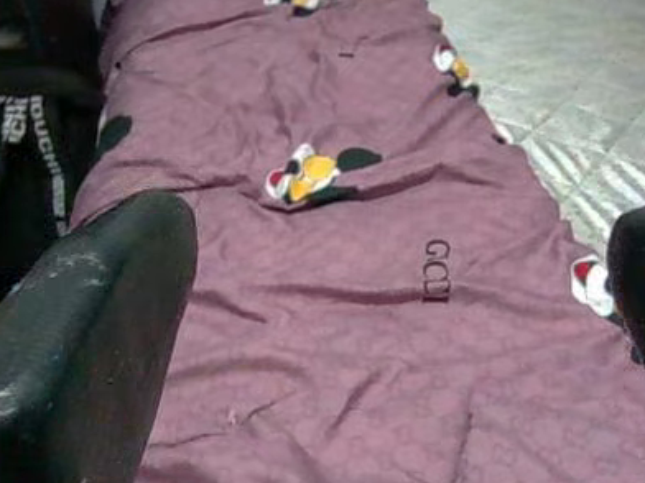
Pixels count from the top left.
<question>Estimate the real-world distance between the spot at (214,173) and the spot at (176,12). Give it in inches.</question>
<answer>It's about 15.5 inches.</answer>
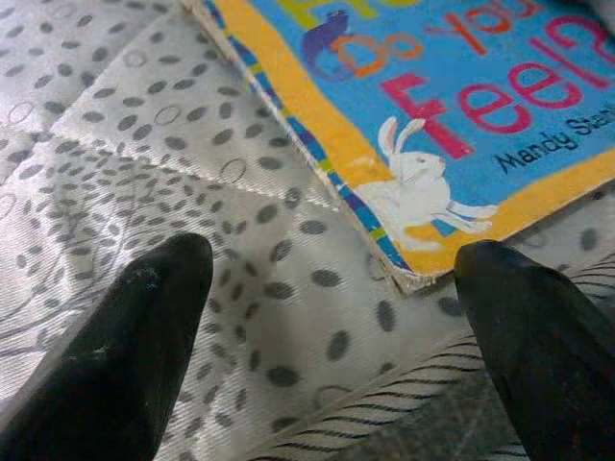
<question>Estimate the real-world distance between the spot at (217,164) and the spot at (412,80). Give it in inches.</question>
<answer>It's about 3.0 inches.</answer>
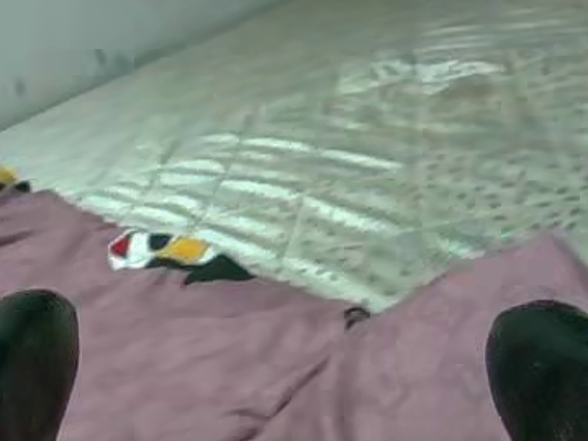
<question>Estimate the real-world distance between the spot at (79,440) and the spot at (185,140). Give it in inches.</question>
<answer>It's about 21.7 inches.</answer>
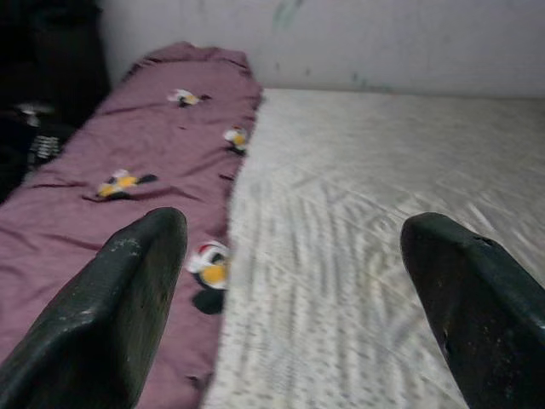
<question>Estimate the real-world distance between the spot at (329,135) and the spot at (226,213). Give it in inches.</question>
<answer>It's about 18.8 inches.</answer>
